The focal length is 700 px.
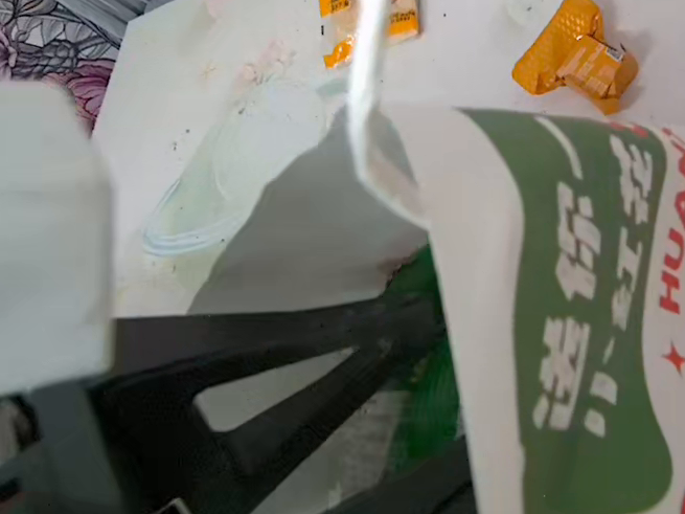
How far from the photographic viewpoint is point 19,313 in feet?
0.29

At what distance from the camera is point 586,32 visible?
41.9 cm

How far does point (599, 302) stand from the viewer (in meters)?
0.12

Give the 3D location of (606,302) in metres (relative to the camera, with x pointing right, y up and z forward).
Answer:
(0.046, -0.008, 0.117)

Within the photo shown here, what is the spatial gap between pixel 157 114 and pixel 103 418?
0.69 metres

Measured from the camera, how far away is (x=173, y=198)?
2.407 feet

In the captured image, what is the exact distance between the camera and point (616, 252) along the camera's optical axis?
0.12m

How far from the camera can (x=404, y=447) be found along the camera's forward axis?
0.20 metres

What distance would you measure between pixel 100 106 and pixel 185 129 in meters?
0.25

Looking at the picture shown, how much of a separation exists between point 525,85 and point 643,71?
78mm

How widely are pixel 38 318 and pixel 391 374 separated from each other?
0.375 ft

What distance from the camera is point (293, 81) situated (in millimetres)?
662

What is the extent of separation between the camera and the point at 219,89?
0.74 meters

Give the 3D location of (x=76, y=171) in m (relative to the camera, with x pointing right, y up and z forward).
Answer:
(-0.028, 0.009, 0.088)

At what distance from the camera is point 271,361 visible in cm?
17.2

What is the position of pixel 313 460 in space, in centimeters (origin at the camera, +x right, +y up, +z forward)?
(-0.5, -4.9, 19.8)
